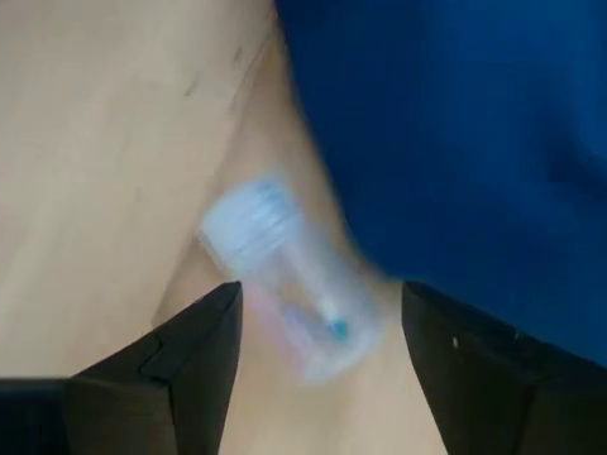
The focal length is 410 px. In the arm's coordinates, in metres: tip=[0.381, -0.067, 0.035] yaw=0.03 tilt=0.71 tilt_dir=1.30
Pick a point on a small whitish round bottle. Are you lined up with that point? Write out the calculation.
Small whitish round bottle: at (311, 301)
Where the gripper would land if lowered vertically: (290, 319)
Gap right in the image ~ 0.007 m
Gap up in the image ~ 0.007 m
Image right, in the arm's axes = (cos(yaw), sin(yaw)) = (cos(0.03), sin(0.03)) = (1.000, 0.030)
Image up, in the arm's axes = (-sin(yaw), cos(yaw)) = (-0.030, 1.000)
Move = gap right * image right + gap up * image up = 0.007 * (1.000, 0.030) + 0.007 * (-0.030, 1.000) = (0.007, 0.007) m
Goal = tip + move = (0.381, -0.067) + (0.007, 0.007) = (0.388, -0.060) m
Length of the move = sqrt(0.007**2 + 0.007**2) = 0.010 m
Lined up (within 0.02 m)? 0.010 < 0.02, so yes
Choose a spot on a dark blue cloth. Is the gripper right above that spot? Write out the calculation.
Dark blue cloth: at (496, 113)
Where the gripper would land if lowered vertically: (290, 319)
Gap right in the image ~ 0.035 m
Gap up in the image ~ 0.044 m
Image right, in the arm's axes = (cos(yaw), sin(yaw)) = (cos(0.03), sin(0.03)) = (1.000, 0.030)
Image up, in the arm's axes = (-sin(yaw), cos(yaw)) = (-0.030, 1.000)
Move = gap right * image right + gap up * image up = 0.035 * (1.000, 0.030) + 0.044 * (-0.030, 1.000) = (0.034, 0.045) m
Goal = tip + move = (0.381, -0.067) + (0.034, 0.045) = (0.415, -0.022) m
Length of the move = sqrt(0.034**2 + 0.045**2) = 0.056 m
Lined up (within 0.02 m)? 0.056 >= 0.02, so no
